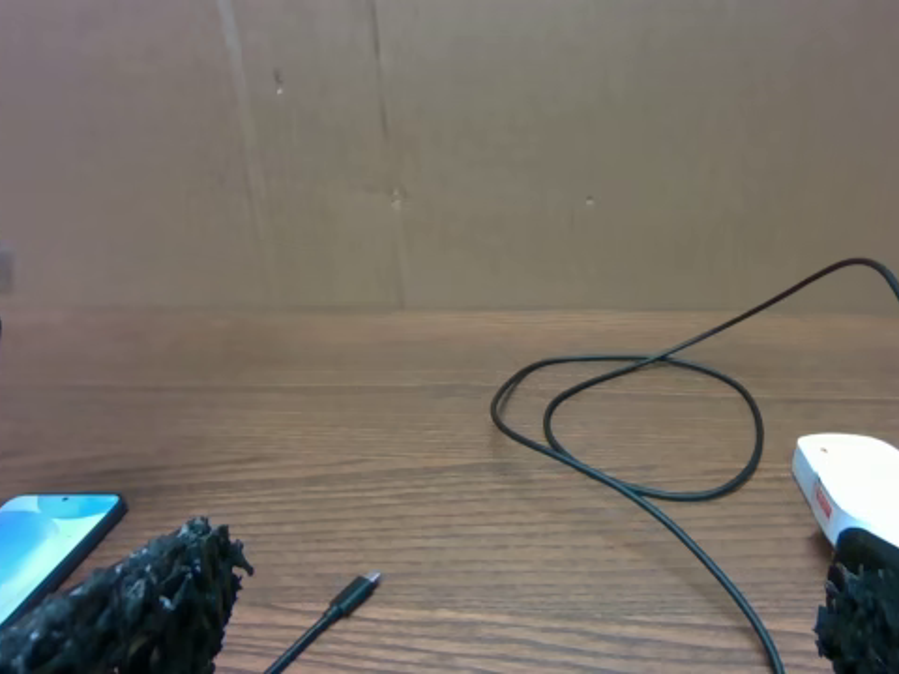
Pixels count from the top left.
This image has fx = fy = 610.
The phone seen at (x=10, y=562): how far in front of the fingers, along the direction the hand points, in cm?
Roughly 17.1cm
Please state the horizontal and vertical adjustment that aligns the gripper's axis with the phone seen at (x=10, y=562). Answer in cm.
28.5cm left / 17.6cm down
